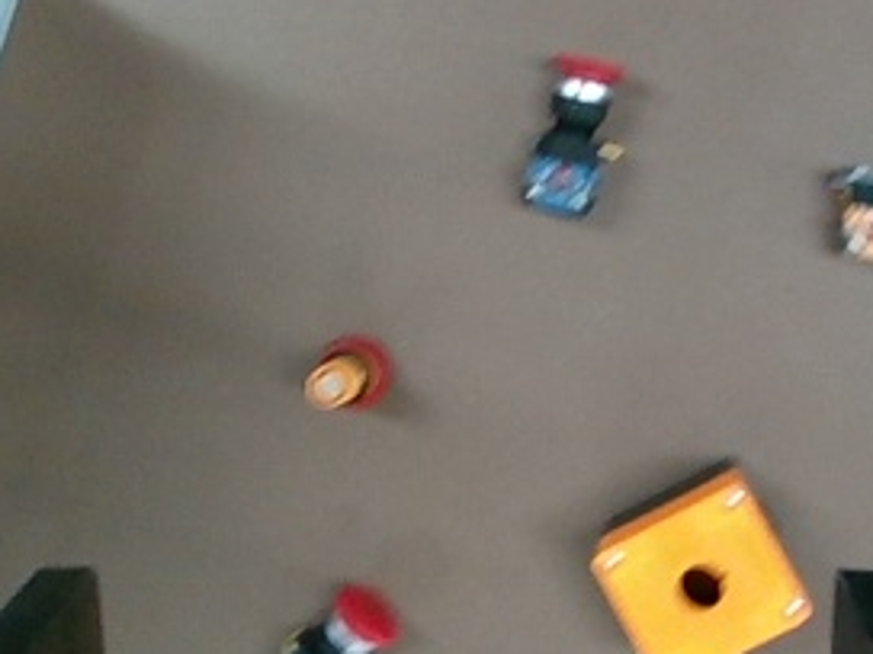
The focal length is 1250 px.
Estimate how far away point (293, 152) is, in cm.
65.7
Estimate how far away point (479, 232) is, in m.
0.65
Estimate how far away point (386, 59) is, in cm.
65.2
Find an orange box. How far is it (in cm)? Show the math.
Position in the image: (694, 572)
Endpoints: (620, 617), (773, 536)
Span in the image = √((773 - 620)² + (617 - 536)²) = 173 px
Actual span ≈ 8.1 cm
Depth = focal length × actual span / span in the image = 1250 × 8.1 / 173 = 58.5 cm
